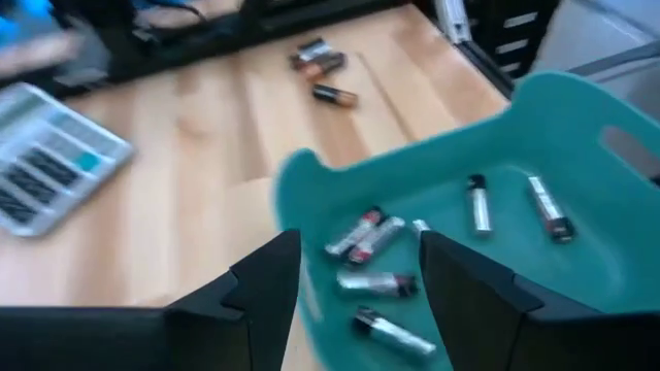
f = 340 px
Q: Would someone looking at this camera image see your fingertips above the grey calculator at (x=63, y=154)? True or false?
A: False
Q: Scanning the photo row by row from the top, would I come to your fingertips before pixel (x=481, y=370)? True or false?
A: True
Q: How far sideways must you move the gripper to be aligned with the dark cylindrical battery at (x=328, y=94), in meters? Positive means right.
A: -0.016
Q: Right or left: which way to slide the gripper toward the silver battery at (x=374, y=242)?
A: right
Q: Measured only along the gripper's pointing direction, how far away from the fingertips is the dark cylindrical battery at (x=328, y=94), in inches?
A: 10.2
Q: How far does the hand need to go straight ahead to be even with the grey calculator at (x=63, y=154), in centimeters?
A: 22.0
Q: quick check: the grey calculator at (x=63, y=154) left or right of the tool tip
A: left
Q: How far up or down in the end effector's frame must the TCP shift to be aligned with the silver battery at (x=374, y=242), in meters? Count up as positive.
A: -0.059
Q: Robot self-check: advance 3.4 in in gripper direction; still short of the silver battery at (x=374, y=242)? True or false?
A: True
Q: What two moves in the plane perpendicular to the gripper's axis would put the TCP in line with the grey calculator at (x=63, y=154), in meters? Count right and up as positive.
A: [-0.277, -0.023]
